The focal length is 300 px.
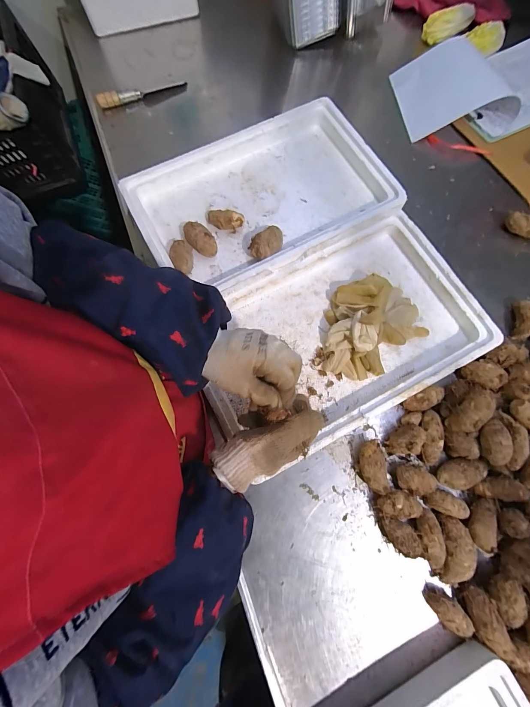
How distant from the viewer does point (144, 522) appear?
0.727 ft

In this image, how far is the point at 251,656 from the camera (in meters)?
0.753

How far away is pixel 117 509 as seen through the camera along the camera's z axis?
204 millimetres

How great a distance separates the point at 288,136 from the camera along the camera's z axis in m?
0.618

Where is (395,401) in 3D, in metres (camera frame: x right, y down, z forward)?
(0.200, 0.074, 0.451)

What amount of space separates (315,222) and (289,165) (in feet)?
0.484

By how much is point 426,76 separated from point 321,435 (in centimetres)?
82.9

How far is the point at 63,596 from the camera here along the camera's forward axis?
0.544ft

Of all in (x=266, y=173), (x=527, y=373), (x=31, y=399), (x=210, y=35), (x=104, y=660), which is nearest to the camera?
(x=31, y=399)

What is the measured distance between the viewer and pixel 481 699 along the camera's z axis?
378 millimetres

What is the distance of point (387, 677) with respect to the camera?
1.339 ft

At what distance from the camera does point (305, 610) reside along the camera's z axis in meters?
0.432

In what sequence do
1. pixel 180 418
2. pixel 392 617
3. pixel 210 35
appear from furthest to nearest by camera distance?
pixel 210 35 > pixel 392 617 > pixel 180 418

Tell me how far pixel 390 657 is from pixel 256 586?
0.690 feet

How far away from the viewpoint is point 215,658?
1036 mm

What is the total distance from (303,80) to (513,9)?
568mm

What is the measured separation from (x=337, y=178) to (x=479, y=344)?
0.412 metres

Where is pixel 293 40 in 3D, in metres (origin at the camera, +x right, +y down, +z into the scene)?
(0.066, -0.736, 0.697)

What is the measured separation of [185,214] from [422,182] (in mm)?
498

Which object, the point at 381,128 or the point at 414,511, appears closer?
the point at 414,511

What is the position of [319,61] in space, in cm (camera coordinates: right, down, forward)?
(13.4, -71.7, 72.8)

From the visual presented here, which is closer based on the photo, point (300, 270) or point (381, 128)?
point (300, 270)

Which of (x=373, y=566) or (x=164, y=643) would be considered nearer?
(x=164, y=643)
